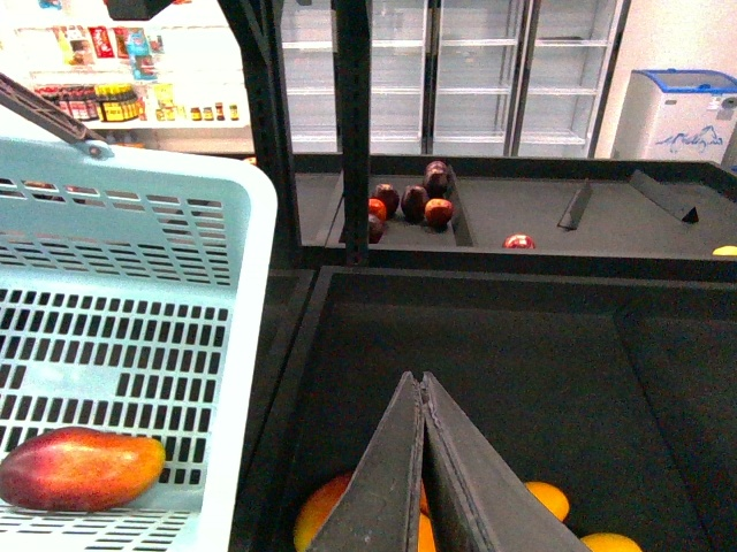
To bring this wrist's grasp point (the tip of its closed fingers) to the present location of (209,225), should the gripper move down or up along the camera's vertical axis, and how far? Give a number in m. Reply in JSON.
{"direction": "up", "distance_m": 0.065}

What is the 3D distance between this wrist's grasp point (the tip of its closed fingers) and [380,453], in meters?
0.028

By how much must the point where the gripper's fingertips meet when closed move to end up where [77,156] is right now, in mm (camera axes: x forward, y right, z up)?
(189, -193, 102)

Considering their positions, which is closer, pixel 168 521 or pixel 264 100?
pixel 168 521

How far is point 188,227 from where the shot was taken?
351 mm

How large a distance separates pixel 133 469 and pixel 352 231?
1.833 ft

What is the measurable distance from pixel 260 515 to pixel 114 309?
0.812ft

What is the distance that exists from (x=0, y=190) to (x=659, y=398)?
821 mm

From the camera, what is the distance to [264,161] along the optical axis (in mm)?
820

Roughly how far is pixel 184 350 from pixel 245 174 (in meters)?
0.226

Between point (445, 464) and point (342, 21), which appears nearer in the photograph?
point (445, 464)

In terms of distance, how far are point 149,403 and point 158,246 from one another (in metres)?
0.150

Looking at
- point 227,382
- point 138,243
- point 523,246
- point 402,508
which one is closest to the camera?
point 402,508

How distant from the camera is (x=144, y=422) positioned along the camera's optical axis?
0.423 metres

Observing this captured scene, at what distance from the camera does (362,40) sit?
68.0 centimetres

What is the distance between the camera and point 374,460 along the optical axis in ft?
0.235

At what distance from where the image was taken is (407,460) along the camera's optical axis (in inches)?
2.84

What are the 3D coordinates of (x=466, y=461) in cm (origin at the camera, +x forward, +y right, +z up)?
(7.1, 1.5, -2.8)

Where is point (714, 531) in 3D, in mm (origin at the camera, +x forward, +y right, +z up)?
(513, 389, -283)

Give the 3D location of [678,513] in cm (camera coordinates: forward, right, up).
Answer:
(53.7, 36.6, -27.5)

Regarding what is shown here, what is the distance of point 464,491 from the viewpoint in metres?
0.067

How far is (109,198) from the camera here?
31.9cm

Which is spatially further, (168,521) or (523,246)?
(523,246)

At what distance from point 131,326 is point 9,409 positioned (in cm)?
12.3

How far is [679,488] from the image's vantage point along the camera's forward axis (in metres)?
0.563

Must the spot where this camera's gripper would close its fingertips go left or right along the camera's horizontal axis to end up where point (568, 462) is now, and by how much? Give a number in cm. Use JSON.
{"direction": "right", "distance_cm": 25.2}

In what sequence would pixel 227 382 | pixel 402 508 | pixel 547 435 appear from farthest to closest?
pixel 547 435 → pixel 227 382 → pixel 402 508
